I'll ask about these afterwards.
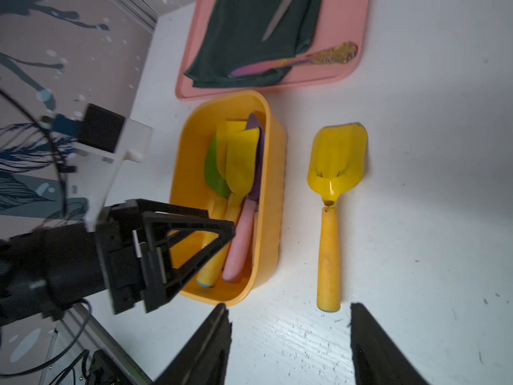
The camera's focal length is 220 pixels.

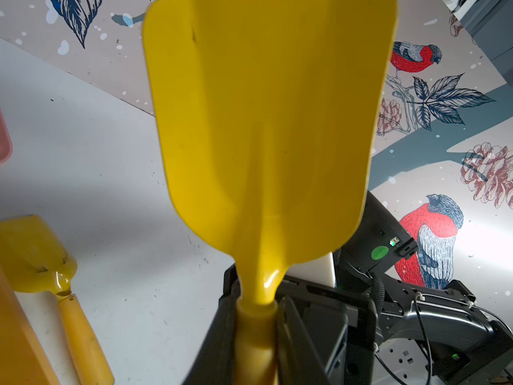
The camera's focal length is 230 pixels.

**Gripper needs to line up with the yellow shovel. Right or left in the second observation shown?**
left

